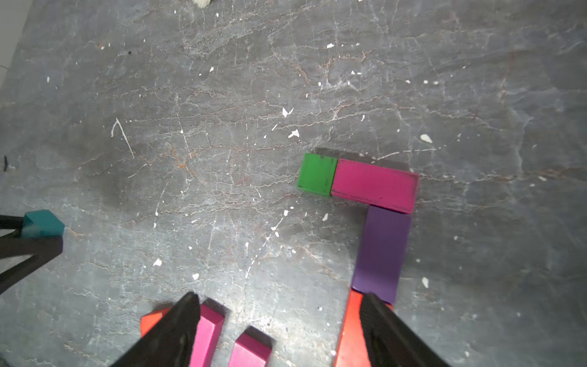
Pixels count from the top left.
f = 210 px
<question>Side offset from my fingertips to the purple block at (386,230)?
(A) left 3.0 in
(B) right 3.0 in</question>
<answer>(B) right 3.0 in</answer>
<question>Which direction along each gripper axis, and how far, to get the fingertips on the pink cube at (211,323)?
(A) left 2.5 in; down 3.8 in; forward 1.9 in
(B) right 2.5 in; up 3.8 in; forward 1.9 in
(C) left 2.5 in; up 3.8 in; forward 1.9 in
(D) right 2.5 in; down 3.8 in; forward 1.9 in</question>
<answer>(A) left 2.5 in; down 3.8 in; forward 1.9 in</answer>
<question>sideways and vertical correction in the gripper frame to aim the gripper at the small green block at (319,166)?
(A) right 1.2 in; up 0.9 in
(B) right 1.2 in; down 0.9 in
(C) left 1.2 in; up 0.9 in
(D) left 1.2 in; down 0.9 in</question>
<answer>(A) right 1.2 in; up 0.9 in</answer>
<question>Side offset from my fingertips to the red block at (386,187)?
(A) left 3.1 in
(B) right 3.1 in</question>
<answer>(B) right 3.1 in</answer>
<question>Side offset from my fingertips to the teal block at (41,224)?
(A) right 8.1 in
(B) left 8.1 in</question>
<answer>(B) left 8.1 in</answer>
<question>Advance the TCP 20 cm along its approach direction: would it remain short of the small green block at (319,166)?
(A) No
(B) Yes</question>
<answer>(A) No</answer>
